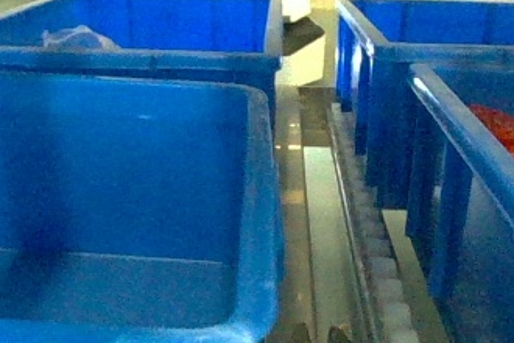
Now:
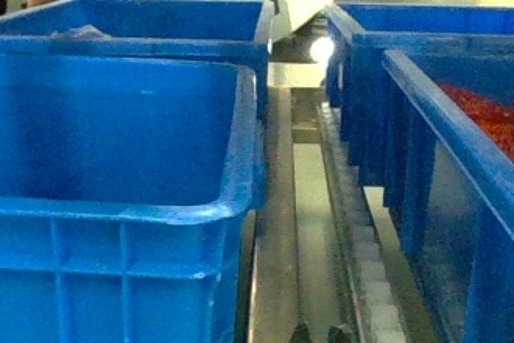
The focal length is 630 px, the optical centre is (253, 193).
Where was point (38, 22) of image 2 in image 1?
[26, 23]
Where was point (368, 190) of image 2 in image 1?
[387, 215]
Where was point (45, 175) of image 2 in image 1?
[34, 205]
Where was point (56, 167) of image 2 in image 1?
[46, 196]
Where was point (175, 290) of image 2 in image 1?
out of view
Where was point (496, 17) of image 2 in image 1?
out of view
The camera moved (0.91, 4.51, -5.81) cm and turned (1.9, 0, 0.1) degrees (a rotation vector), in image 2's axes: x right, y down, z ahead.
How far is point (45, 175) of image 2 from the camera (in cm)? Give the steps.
In image 1: (34, 205)
Lens distortion: small
Corrected for the turn = (34, 205) rotated by (-1.9, 0, -0.1) degrees = (34, 226)
Disparity in y = 226 - 175 = 51 px
Pixels from centre = 226 - 193 = 33 px
Depth = (focal length * move down - pixels from centre * move ahead) / disparity = (630 * 4.51 - 33 * (-5.81)) / 51 = (2841.3 - (-191.73)) / 51 = 3033.03 / 51 = 59.5 cm
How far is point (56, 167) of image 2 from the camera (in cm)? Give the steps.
In image 1: (46, 196)
Lens distortion: small
Corrected for the turn = (46, 196) rotated by (-1.9, 0, -0.1) degrees = (46, 217)
Disparity in y = 217 - 167 = 50 px
Pixels from centre = 217 - 193 = 24 px
Depth = (focal length * move down - pixels from centre * move ahead) / disparity = (630 * 4.51 - 24 * (-5.81)) / 50 = (2841.3 - (-139.44)) / 50 = 2980.74 / 50 = 59.6 cm
